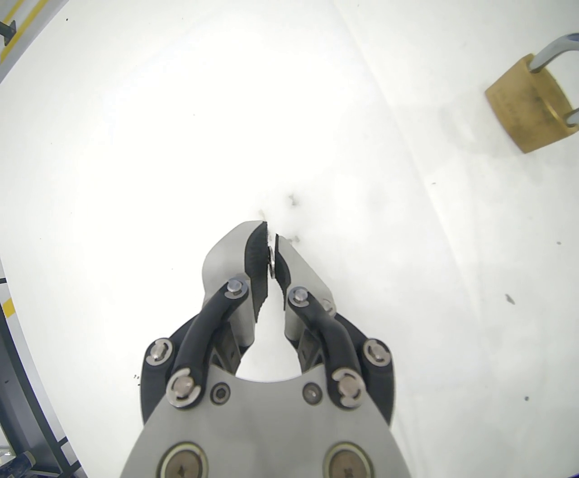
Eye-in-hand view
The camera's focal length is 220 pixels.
1. Would you say the surface at (419, 70) or the surface at (170, 161) is farther from the camera?
surface at (170, 161)
2. Tell me which of the surface at (81, 424) and the surface at (329, 108) sits nearer to the lens.
surface at (329, 108)
3. What's the range from the camera to the surface at (483, 257)? [millimetres] Leave out the unit.
129
